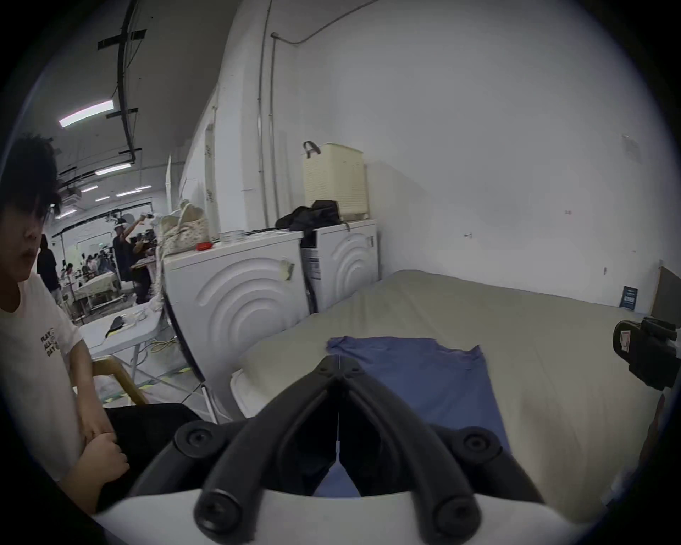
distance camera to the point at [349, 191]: 1.20 m
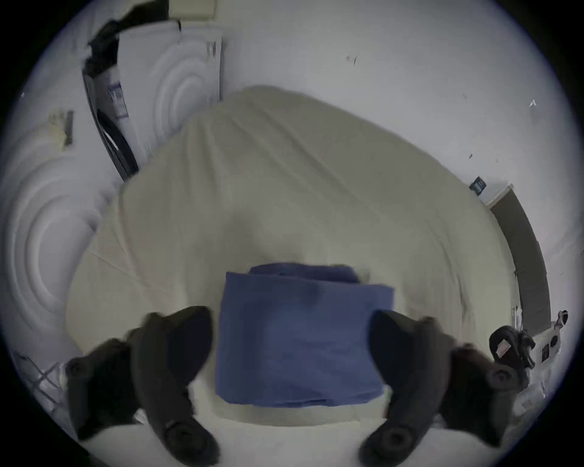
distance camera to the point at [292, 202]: 0.29 m
